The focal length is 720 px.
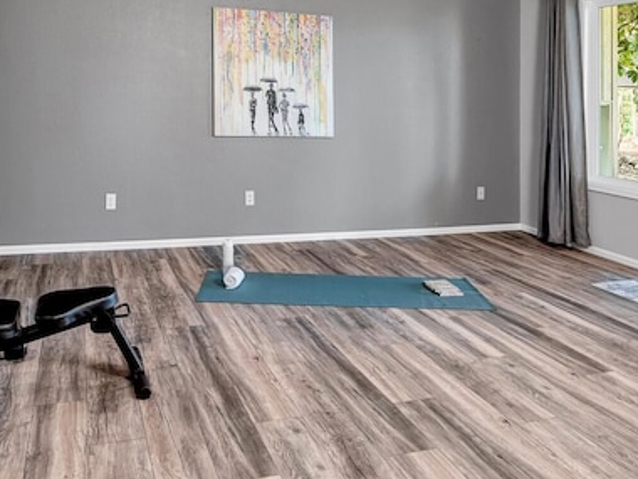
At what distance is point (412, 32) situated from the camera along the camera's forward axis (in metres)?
6.28

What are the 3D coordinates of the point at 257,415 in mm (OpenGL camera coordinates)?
(-226, -647, -2636)

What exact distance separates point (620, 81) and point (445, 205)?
1773 millimetres

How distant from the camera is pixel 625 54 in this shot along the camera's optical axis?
18.2ft

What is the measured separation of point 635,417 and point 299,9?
4.30m

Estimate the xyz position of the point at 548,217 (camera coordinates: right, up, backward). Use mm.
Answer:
(1942, 186, -6159)

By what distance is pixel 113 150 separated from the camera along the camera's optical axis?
549 cm

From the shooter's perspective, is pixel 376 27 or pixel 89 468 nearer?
pixel 89 468

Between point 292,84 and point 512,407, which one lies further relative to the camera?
point 292,84

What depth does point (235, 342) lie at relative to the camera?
3.50 metres

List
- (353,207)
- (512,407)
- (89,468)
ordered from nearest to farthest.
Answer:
(89,468)
(512,407)
(353,207)

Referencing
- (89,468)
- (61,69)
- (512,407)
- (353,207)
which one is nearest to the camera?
(89,468)

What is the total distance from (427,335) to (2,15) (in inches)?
150

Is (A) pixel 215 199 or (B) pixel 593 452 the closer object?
(B) pixel 593 452

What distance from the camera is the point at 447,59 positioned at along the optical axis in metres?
6.42

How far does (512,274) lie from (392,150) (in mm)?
1792

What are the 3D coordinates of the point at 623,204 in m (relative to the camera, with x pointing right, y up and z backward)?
(2.32, 0.27, -5.54)

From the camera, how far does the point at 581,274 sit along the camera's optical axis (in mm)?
5060

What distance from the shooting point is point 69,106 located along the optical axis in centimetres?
534

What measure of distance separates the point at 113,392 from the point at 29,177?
3.01 metres

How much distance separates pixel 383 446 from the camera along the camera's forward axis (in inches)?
94.8

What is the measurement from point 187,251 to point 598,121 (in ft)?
11.4

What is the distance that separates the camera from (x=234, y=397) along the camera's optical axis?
281 centimetres
